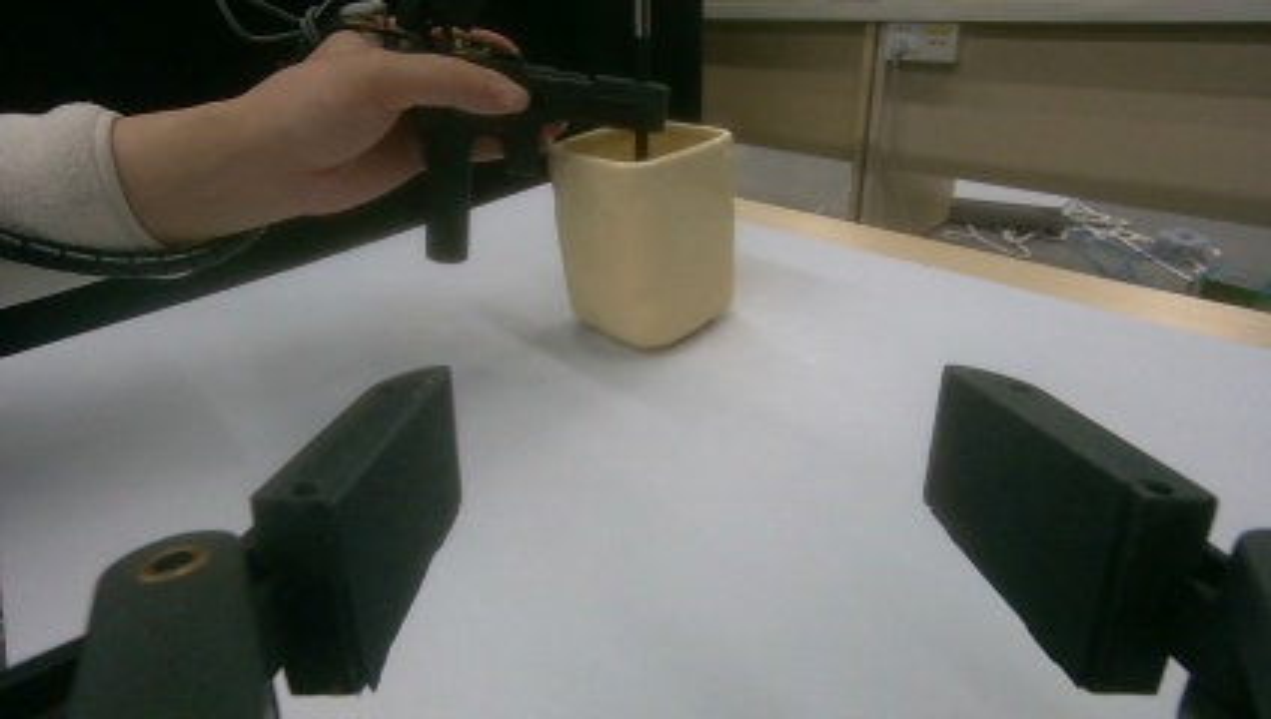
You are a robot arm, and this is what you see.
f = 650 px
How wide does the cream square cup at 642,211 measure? Around 9.7 centimeters
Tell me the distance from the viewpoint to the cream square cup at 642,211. Around 33.1 centimeters
